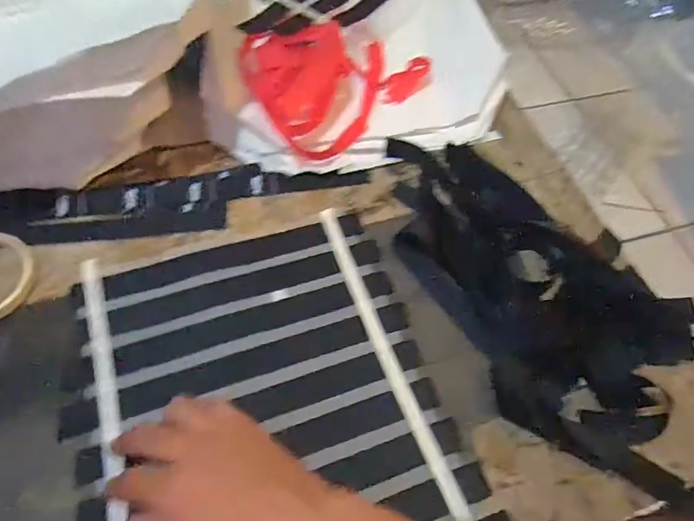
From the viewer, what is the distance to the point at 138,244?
0.439 m

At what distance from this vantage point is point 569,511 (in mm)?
335

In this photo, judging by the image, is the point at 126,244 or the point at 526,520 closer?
the point at 526,520

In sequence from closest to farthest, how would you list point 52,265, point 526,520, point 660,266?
point 526,520 < point 52,265 < point 660,266

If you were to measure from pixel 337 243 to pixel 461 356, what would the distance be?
6.17 inches

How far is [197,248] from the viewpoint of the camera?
0.436m

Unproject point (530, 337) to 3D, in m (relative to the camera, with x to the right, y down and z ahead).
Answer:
(0.166, 0.069, 0.410)

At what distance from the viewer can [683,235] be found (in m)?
0.903

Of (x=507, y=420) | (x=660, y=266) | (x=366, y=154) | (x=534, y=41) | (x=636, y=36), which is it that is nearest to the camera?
(x=507, y=420)

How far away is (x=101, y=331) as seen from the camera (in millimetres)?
384

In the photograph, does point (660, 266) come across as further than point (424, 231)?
Yes

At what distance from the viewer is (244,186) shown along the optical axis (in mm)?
476

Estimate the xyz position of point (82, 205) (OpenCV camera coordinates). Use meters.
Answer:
(-0.261, -0.054, 0.448)

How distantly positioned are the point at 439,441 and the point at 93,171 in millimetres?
418

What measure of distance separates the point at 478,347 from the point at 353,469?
0.151 meters

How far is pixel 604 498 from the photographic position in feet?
1.119

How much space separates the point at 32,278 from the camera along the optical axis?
398 mm

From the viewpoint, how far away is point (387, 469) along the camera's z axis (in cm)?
34.1

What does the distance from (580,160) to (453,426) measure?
2.836ft

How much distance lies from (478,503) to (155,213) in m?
0.385

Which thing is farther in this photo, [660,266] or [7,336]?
[660,266]

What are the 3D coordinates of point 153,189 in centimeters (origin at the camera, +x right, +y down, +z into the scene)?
(-19.8, -7.3, 46.4)
